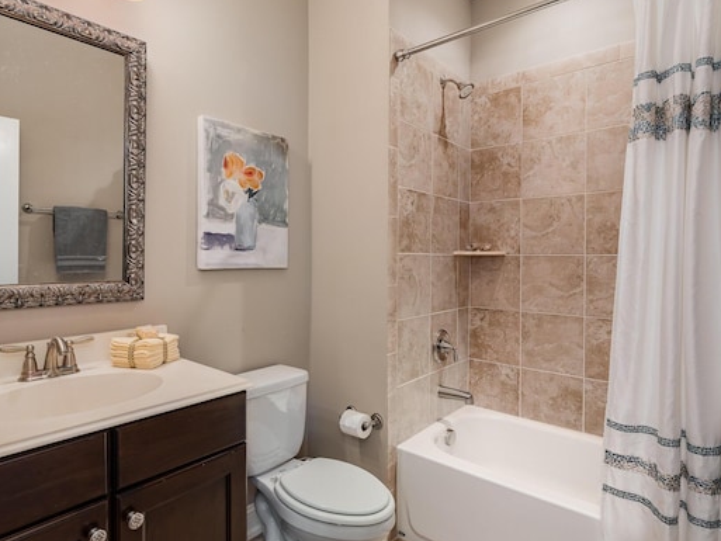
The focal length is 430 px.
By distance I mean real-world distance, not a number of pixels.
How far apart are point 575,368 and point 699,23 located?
1.53 m

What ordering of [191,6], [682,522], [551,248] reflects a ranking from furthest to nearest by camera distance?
[551,248]
[191,6]
[682,522]

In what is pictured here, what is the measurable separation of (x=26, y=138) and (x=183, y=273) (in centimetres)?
67

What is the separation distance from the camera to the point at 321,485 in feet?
5.31

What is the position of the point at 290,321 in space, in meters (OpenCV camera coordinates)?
(-0.35, 0.25, 2.10)

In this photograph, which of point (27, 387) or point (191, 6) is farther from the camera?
point (191, 6)

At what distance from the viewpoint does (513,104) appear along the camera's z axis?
7.81ft

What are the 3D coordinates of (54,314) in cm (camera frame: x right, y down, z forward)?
(-98, 14, 132)

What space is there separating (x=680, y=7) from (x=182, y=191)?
185 cm

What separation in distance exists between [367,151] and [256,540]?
5.93 feet

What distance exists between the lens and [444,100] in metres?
2.27

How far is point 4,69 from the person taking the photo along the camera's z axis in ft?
3.91

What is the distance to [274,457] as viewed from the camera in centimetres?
174

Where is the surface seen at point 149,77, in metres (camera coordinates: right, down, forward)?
(-0.78, -0.71, 1.52)

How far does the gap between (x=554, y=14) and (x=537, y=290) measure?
1.44m

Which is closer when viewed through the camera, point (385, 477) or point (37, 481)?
point (37, 481)

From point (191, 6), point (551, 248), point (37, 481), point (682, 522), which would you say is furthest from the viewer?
point (551, 248)

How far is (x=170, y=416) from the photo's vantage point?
1085mm

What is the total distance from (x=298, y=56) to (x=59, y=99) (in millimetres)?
1148

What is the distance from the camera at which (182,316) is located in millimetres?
1651

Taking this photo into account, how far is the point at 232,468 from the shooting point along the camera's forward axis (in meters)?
1.24

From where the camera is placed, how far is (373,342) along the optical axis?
1952 millimetres
